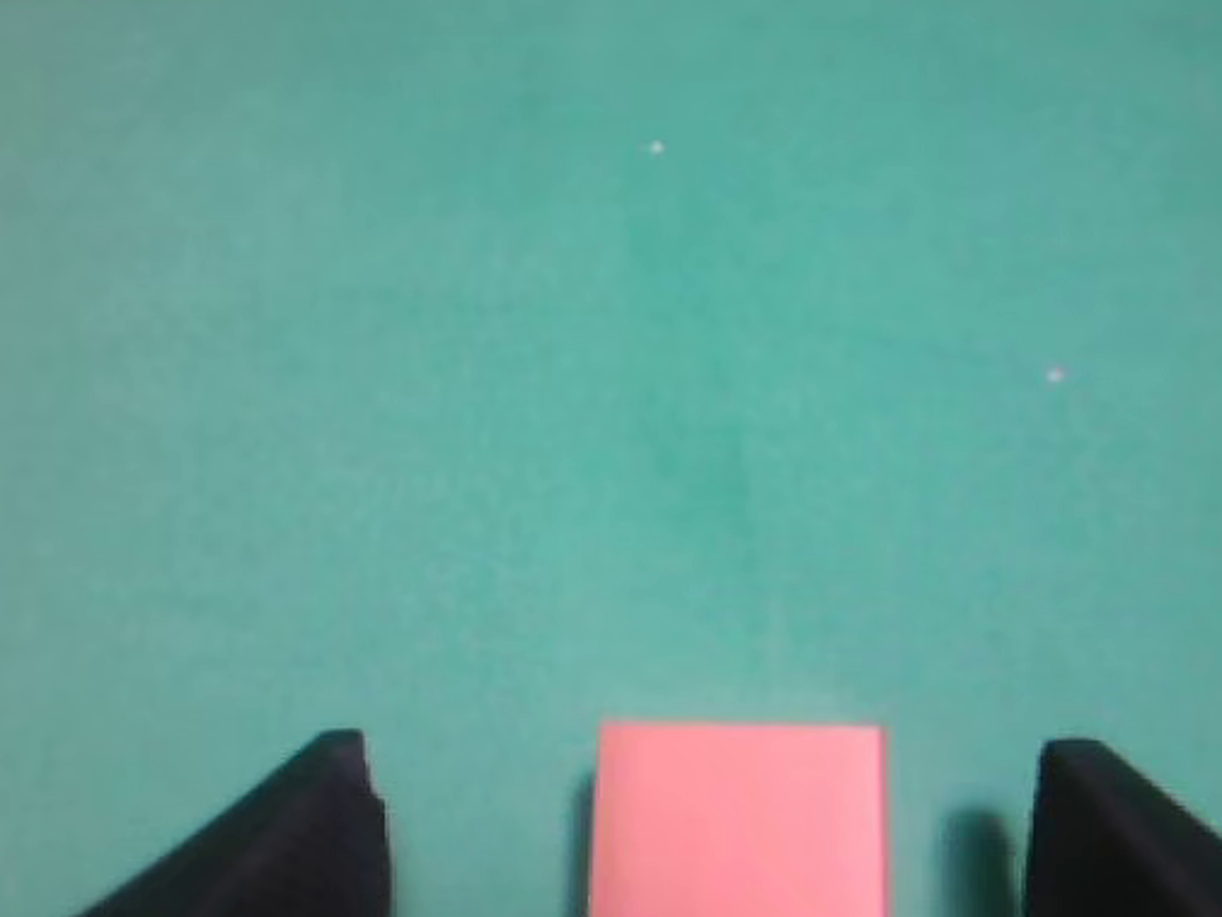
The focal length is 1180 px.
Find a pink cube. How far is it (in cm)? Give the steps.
Position in the image: (741, 869)
Edge pixels: (591, 884), (886, 890)
Apparent size = sqrt((886 - 591)^2 + (890 - 884)^2) = 295 px
Physical size ≈ 3.0 cm
Depth = focal length * physical size / apparent size = 1180 * 3.0 / 295 = 12.0 cm
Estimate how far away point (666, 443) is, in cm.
16.5
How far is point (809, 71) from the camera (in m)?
0.18
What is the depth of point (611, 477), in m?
0.16
